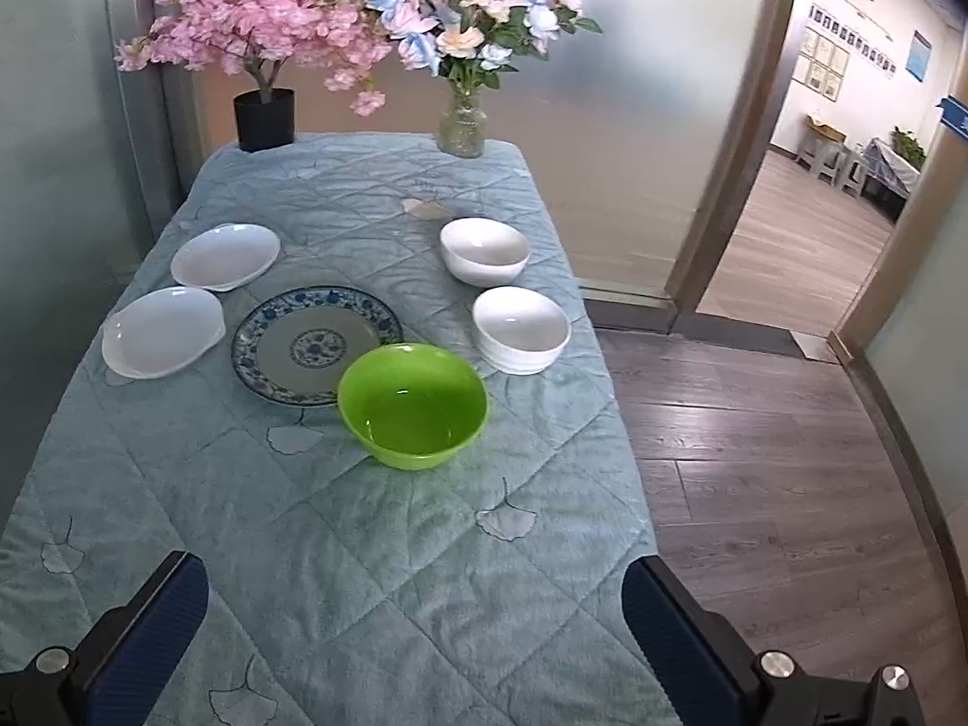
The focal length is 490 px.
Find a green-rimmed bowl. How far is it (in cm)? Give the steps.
Position in the image: (416, 402)
Edges: (370, 351), (457, 452)
Apparent span = sqrt((457 - 370)^2 + (452 - 351)^2) = 133 px
Physical span: about 11.5 cm
Depth = focal length * physical span / apparent span = 490 * 11.5 / 133 = 42.4 cm
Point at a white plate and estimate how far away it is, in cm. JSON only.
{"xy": [166, 330], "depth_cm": 50.2}
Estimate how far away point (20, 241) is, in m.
0.718
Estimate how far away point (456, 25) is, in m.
0.611
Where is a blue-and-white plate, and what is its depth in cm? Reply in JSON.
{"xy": [290, 351], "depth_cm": 48.9}
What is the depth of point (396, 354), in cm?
43.5
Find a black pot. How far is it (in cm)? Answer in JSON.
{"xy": [264, 126], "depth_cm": 81.5}
